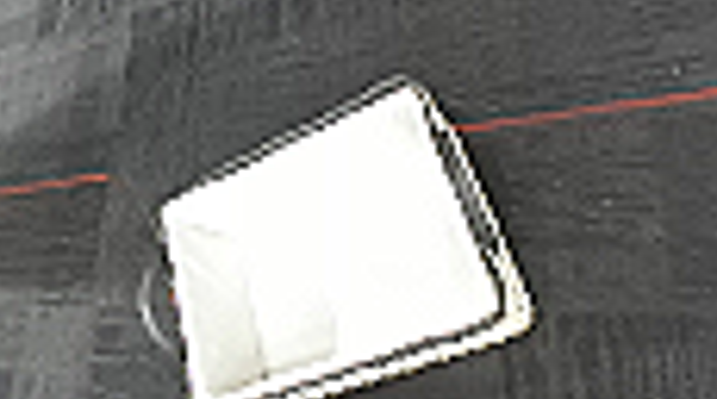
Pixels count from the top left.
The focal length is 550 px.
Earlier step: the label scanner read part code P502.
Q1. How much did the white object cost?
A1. I can't tell its price from a photo.

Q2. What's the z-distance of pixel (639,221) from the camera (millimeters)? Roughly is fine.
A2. 653 mm

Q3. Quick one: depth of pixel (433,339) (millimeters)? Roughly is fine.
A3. 554 mm

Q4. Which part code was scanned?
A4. Part code P502

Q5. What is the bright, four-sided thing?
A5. It looks like a white, box-like object with rounded corners, but it's too blurry to say exactly what it is.

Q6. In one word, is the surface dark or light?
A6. Dark

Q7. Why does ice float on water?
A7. Ice floats because it is less dense than liquid water.

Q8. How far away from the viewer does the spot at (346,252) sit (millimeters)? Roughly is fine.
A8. 771 mm

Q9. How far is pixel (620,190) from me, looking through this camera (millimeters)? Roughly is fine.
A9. 669 mm

